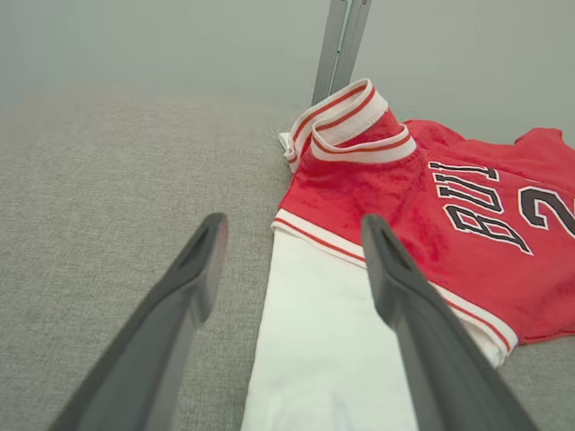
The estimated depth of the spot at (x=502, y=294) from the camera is 20.9cm.
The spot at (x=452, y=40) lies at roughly 65.5cm from the camera.
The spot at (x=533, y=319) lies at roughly 20.0cm from the camera.
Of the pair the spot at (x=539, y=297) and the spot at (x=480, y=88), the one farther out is the spot at (x=480, y=88).
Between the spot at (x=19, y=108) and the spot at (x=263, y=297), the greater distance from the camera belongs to the spot at (x=19, y=108).
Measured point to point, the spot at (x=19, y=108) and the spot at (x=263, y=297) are 34.1cm apart.
